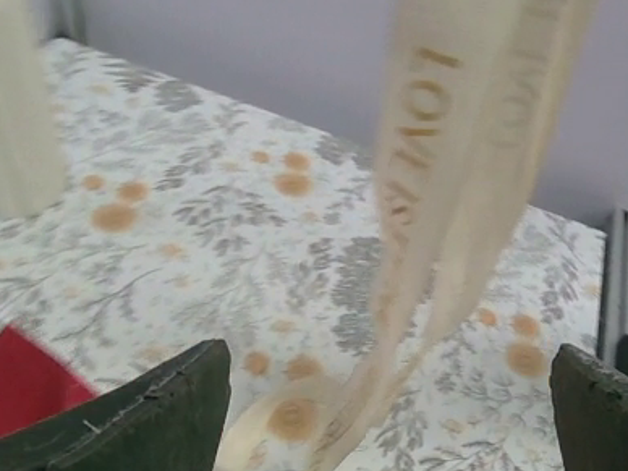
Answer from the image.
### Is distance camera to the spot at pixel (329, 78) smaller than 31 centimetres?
No.

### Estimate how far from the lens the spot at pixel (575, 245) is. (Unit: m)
0.68 metres.

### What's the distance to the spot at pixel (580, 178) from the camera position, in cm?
73 centimetres.

